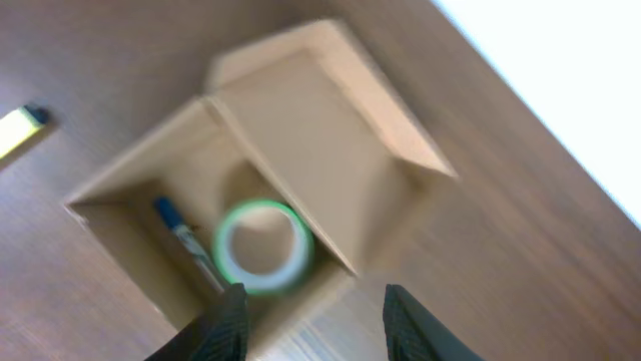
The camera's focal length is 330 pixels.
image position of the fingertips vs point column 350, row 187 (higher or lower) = lower
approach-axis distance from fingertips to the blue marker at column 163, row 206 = 22.7 cm
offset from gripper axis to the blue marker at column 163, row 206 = 16.4 cm left, 9.7 cm down
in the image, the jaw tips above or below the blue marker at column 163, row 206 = below
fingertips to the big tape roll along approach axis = 22.8 cm
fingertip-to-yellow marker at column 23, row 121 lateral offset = 29.7 cm left
